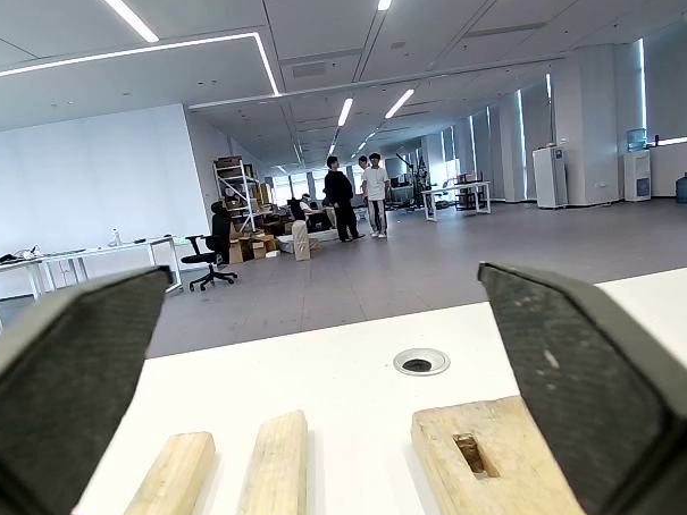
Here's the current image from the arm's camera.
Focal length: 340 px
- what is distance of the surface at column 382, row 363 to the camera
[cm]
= 41.4
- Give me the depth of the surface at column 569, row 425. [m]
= 0.059
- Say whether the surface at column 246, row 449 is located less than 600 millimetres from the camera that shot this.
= yes
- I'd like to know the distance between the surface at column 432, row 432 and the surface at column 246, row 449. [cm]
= 15.5
